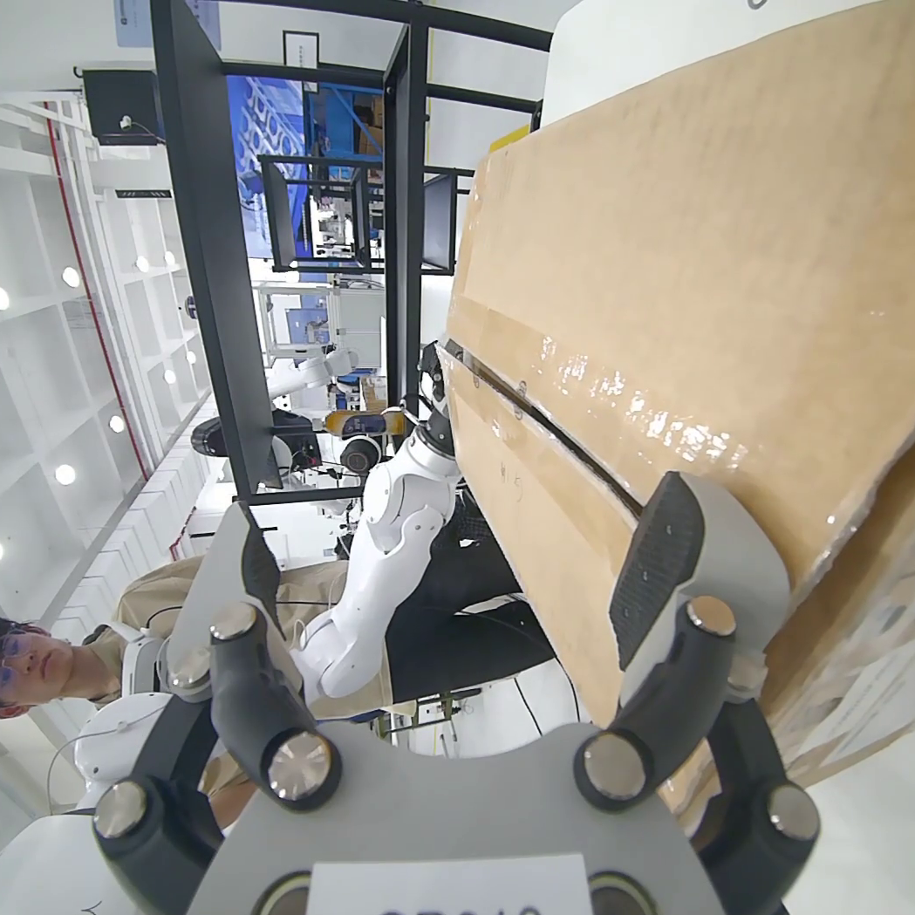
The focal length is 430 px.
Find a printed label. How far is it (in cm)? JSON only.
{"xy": [515, 887], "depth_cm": 4.5}
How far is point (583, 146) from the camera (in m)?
0.15
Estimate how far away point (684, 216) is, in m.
0.11
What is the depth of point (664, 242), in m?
0.11
